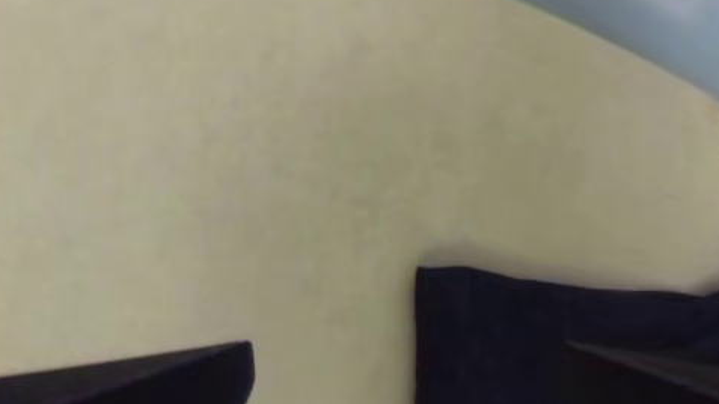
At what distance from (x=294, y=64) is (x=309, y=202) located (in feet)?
0.235

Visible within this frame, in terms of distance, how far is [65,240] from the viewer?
223 millimetres

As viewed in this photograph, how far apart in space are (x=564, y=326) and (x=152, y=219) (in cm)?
22.6

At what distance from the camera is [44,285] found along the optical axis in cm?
21.8

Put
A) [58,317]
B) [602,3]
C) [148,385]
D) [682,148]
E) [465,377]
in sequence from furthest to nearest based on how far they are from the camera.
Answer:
[602,3] → [682,148] → [465,377] → [58,317] → [148,385]

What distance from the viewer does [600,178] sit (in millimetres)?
297

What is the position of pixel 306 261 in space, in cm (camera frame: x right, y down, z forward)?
(-2.6, 2.9, 25.1)

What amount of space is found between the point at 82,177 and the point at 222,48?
95 millimetres

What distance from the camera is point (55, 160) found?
22.6cm

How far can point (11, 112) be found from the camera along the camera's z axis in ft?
0.726

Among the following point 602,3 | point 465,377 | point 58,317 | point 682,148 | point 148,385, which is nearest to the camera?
point 148,385

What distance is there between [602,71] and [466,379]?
0.698 ft

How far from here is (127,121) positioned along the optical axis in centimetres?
23.7

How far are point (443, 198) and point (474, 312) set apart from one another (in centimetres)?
6.2

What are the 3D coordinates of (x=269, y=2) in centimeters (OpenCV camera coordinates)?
(-4.9, -10.6, 25.9)

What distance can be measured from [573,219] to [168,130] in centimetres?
23.0

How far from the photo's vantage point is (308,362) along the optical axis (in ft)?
0.805

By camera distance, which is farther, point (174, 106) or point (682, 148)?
point (682, 148)

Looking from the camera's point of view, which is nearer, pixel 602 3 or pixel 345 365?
pixel 345 365

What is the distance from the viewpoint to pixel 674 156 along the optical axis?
0.316m

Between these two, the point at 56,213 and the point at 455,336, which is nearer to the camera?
the point at 56,213

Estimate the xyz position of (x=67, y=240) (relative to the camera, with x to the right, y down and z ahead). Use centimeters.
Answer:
(-14.2, 1.7, 22.4)

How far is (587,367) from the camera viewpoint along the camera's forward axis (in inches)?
3.55
